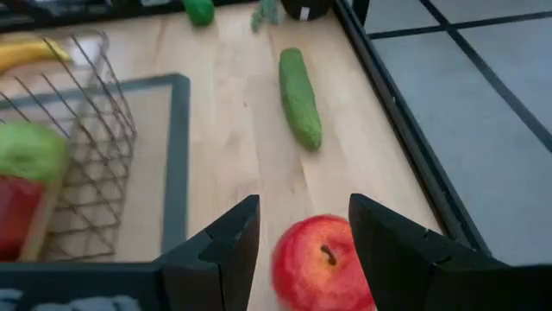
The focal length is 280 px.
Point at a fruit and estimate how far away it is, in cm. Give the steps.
Location: (296, 89)
Opposite edges: (283, 103), (314, 96)
Apparent size = √((314 - 283)² + (103 - 96)²) = 32 px
Actual size ≈ 3.7 cm
Depth = focal length · actual size / apparent size = 280 · 3.7 / 32 = 32.4 cm
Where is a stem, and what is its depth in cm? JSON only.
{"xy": [324, 249], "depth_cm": 18.1}
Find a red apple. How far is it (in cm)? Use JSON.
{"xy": [319, 280], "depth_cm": 17.0}
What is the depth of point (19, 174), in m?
0.263
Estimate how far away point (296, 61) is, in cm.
35.6
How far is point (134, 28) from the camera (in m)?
0.484
